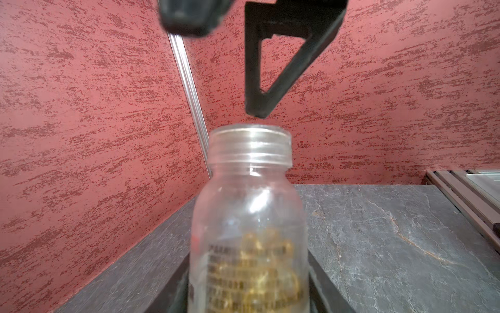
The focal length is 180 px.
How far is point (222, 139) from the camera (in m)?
0.071
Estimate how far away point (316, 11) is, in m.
0.112
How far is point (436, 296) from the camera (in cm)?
22.9
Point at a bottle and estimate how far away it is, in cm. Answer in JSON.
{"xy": [249, 265], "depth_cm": 5.7}
